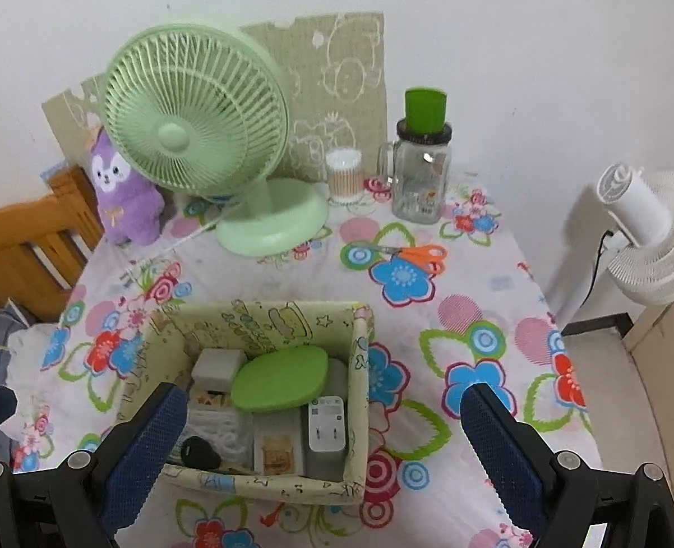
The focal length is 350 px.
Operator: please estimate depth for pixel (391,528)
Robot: ~23.4 cm
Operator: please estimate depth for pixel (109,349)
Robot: ~38.1 cm
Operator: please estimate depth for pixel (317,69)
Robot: ~44.9 cm
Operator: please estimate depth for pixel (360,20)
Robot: ~39.4 cm
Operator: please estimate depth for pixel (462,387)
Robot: ~31.8 cm
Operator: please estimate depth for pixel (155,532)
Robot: ~22.9 cm
